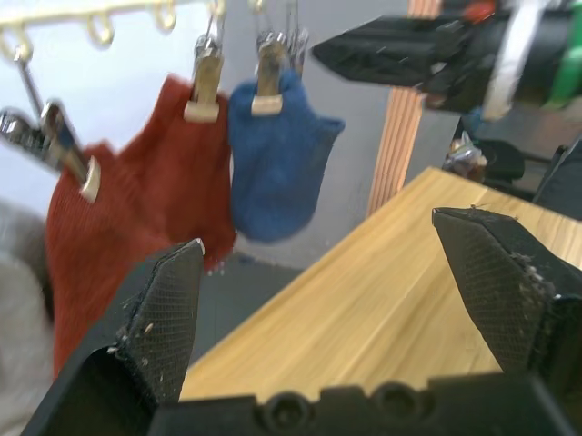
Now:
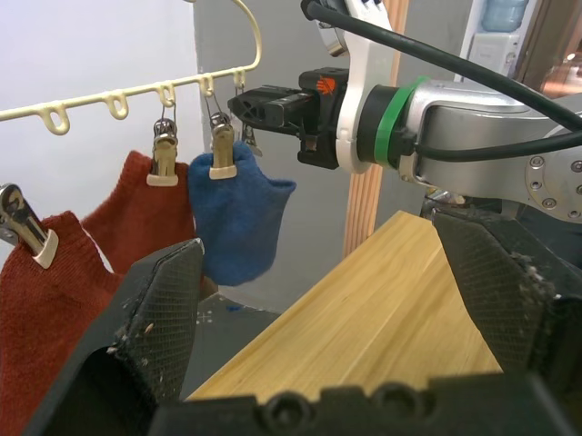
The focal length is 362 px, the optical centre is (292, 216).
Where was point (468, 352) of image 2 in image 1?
hidden
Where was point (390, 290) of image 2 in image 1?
[419, 250]
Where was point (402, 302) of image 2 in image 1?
[431, 264]
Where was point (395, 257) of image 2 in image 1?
[424, 216]
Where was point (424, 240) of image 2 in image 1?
[455, 199]
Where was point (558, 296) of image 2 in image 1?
on the gripper
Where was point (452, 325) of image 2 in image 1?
hidden
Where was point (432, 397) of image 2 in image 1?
on the gripper
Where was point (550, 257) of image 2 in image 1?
on the gripper
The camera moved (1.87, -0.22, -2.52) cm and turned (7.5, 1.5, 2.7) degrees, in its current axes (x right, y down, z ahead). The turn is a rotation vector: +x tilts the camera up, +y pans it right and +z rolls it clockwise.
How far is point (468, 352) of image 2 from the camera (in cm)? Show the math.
Same point in image 1: hidden, so can't triangulate
Depth by eye ~ 34.1 cm
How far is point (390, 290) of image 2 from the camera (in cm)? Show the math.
Same point in image 1: (419, 250)
Lens distortion: small
Corrected for the turn = (419, 250) rotated by (-7.5, -1.5, -2.7) degrees = (413, 292)
Shift in x = 413 - 390 = 23 px
Pixels from centre = 413 - 292 = 121 px
Depth = (focal length * move right - pixels from centre * move ahead) / shift = (362 * 1.87 - 121 * (-2.52)) / 23 = (676.94 - (-304.92)) / 23 = 981.86 / 23 = 42.7 cm
